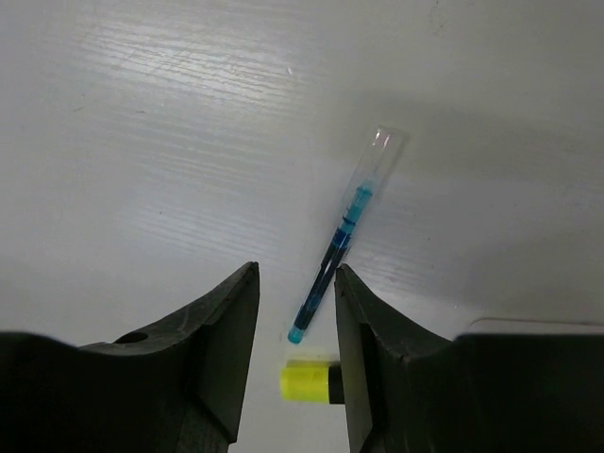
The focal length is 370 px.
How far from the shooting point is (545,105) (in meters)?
0.17

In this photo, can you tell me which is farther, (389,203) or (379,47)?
(389,203)

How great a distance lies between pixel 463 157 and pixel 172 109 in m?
0.15

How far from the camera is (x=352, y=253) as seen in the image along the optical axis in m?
0.21

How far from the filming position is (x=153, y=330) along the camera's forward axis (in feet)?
0.27

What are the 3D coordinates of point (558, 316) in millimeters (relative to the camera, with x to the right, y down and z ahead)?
(141, 53, 208)

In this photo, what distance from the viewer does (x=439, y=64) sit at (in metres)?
0.16

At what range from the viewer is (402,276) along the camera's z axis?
211 mm

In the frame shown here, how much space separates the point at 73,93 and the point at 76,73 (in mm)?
11

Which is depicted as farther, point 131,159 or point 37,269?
point 37,269

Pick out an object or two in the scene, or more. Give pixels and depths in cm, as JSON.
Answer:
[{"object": "yellow highlighter", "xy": [307, 380], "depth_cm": 23.7}]

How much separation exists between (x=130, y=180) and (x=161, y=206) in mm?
22

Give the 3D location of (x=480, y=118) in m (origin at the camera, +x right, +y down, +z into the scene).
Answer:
(0.079, -0.049, 0.171)

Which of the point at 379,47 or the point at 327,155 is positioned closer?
the point at 379,47

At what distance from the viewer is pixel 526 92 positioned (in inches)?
6.45

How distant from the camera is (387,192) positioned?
192mm

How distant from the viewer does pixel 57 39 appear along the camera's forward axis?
18.2cm

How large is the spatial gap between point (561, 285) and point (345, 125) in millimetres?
146
